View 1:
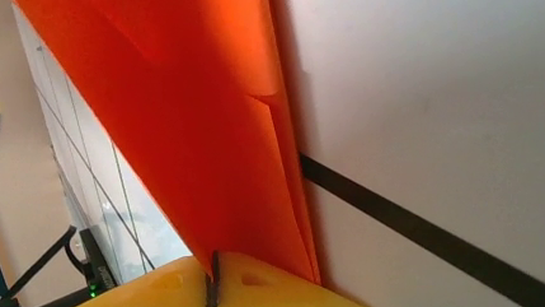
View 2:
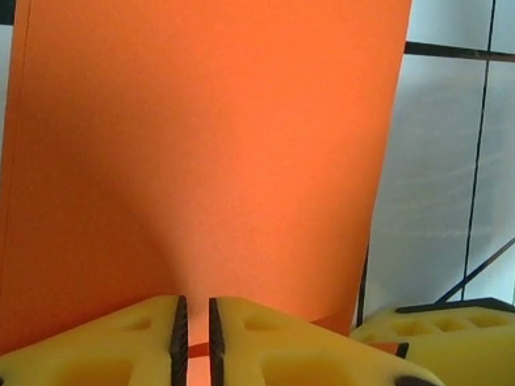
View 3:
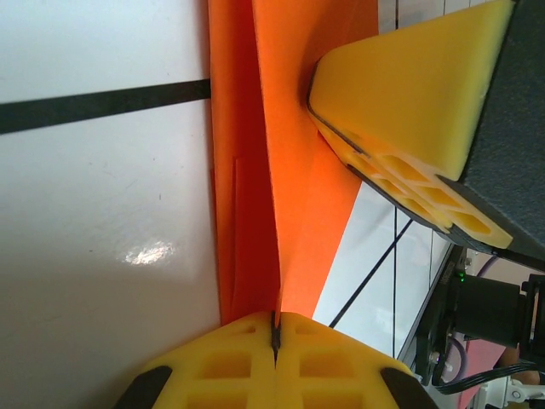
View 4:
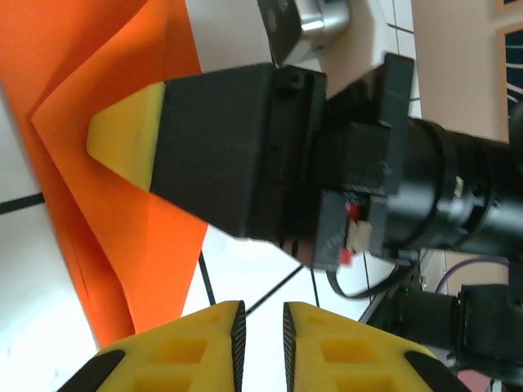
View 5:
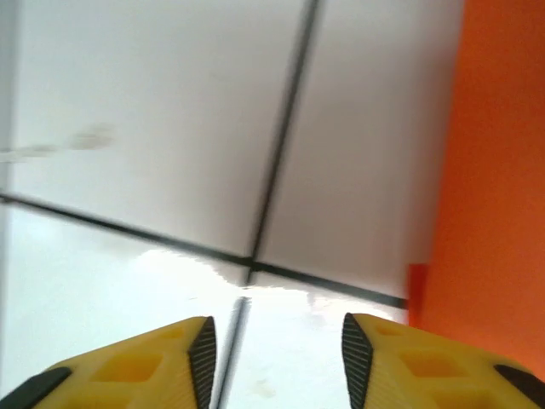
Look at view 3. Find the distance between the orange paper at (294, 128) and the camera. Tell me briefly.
3.6 inches.
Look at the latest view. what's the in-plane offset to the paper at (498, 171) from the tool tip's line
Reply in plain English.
2.8 inches right and 1.4 inches up to line up with the paper at (498, 171).
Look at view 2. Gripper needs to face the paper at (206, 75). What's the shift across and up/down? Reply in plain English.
Needs 0.1 inches right and 1.5 inches up to point at the paper at (206, 75).
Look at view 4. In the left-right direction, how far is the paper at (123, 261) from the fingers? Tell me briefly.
Should be 2.4 inches left.
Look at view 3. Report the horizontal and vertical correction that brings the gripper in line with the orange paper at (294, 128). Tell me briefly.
Roughly 0.2 inches right and 2.0 inches up.
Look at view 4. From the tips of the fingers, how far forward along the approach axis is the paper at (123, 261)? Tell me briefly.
1.7 inches in the pointing direction.
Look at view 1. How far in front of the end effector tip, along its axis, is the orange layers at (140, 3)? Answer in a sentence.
I'd say 0.4 inches.
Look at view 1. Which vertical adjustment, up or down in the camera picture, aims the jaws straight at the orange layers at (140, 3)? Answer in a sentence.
Shift up.
